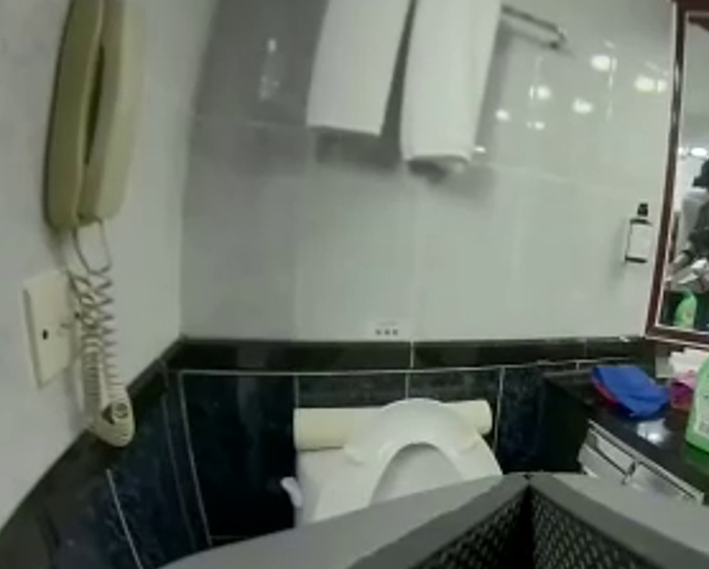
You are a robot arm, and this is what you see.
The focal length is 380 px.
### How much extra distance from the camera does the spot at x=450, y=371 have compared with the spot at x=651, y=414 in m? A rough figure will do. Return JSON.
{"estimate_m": 0.24}

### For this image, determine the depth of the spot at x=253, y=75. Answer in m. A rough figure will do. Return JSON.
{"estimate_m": 0.73}

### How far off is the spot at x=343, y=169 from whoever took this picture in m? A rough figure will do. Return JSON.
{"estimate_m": 0.77}

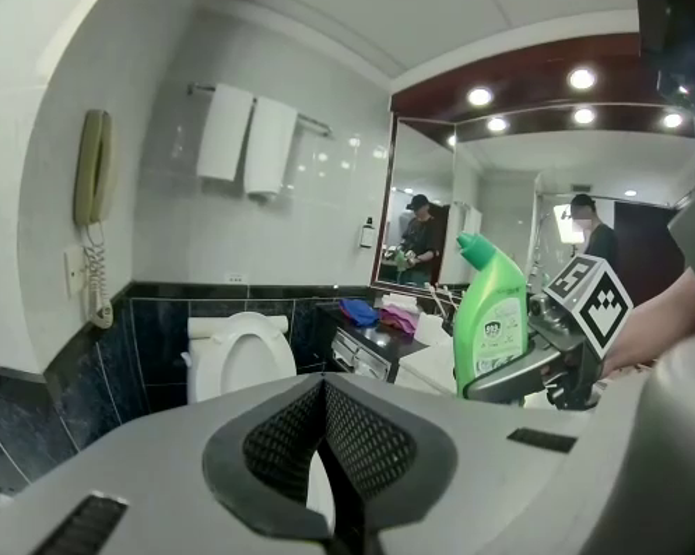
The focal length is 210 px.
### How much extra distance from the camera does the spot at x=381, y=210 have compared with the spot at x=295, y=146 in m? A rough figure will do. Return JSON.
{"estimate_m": 0.37}

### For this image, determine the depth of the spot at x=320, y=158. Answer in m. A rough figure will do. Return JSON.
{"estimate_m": 0.89}

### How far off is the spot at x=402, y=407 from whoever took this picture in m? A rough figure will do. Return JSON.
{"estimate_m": 0.08}

